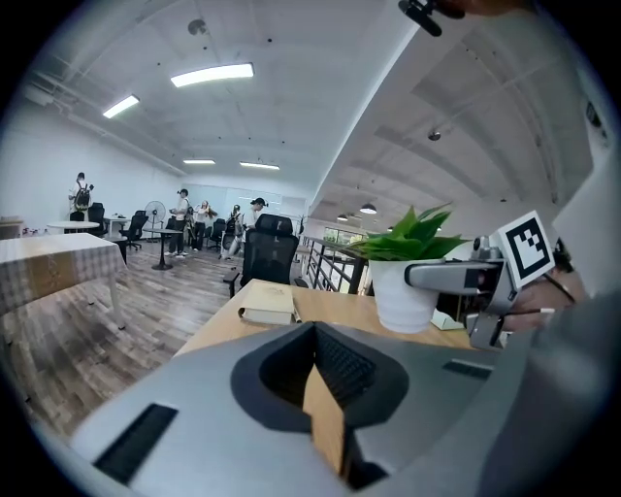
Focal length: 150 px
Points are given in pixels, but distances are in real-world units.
(1) how far point column 305, row 184 from point column 208, row 314
Tell me briefly.
Solution: approx 5.03 m
(2) I'm trying to figure out if point column 222, row 261 or point column 208, row 314 is closer to the camera. Which? Tell me briefly.
Solution: The closer one is point column 208, row 314.
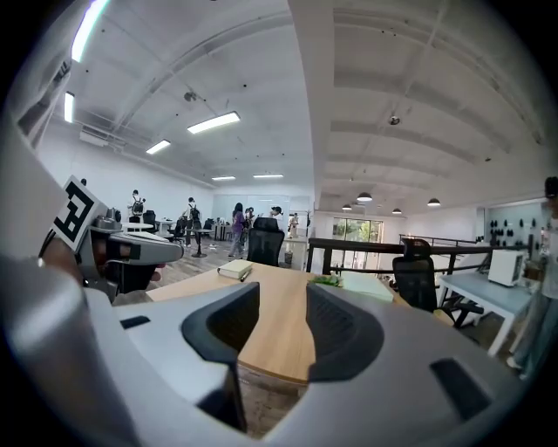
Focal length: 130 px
(3) how far point column 255, row 187 from point column 302, row 293
Tell me briefly.
Solution: approx 5.82 m
(4) I'm trying to figure out if point column 339, row 178 or point column 244, row 252 is closer to the camera. Which? Tell me briefly.
Solution: The closer one is point column 244, row 252.
